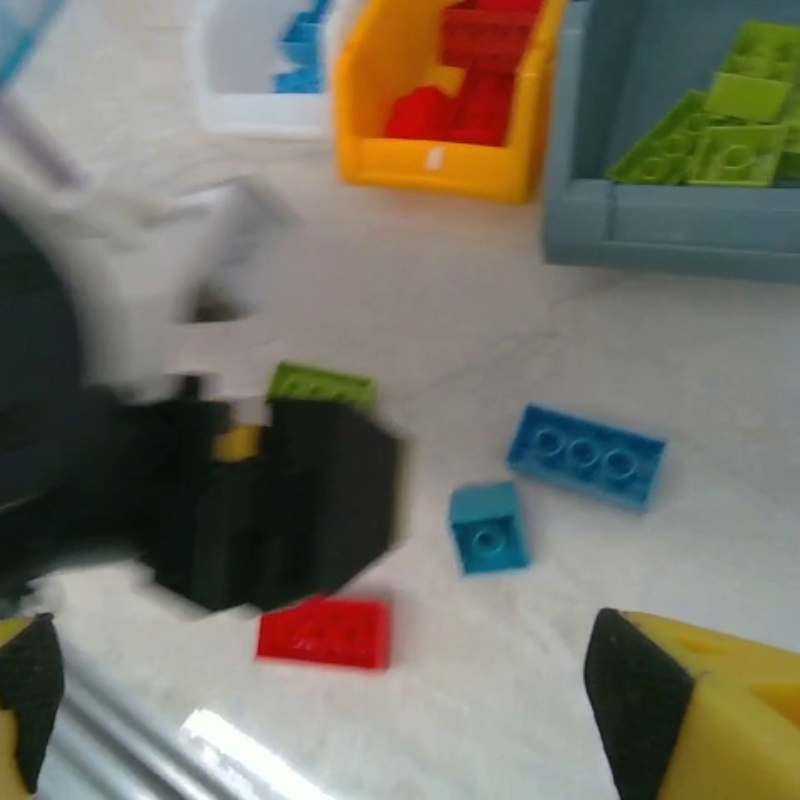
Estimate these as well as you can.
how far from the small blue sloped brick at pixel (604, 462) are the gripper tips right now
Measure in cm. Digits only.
24.0
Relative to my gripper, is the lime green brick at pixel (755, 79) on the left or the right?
right
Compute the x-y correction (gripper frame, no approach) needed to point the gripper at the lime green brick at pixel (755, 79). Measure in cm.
20.6 to the right, 7.4 up
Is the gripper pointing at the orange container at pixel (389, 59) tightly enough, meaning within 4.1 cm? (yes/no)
no
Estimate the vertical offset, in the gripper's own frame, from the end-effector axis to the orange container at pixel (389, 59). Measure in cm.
8.5 up
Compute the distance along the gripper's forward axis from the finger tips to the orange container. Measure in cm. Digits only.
39.0
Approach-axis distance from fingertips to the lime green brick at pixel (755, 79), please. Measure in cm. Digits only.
27.5
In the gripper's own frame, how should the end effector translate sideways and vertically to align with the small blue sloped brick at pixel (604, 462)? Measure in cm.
12.9 to the right, 8.2 down
